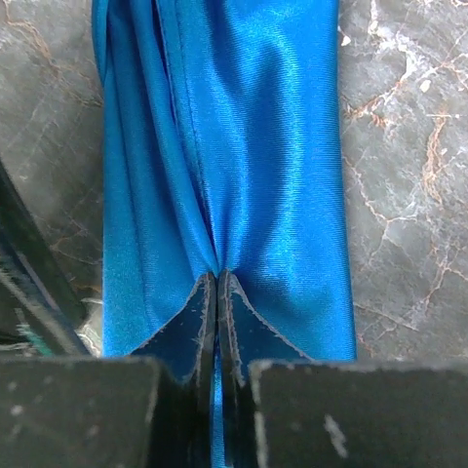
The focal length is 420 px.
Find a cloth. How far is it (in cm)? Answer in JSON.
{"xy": [217, 67], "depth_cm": 15.3}
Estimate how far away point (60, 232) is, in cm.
17.3
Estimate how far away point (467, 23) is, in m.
0.140
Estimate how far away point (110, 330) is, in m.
0.165
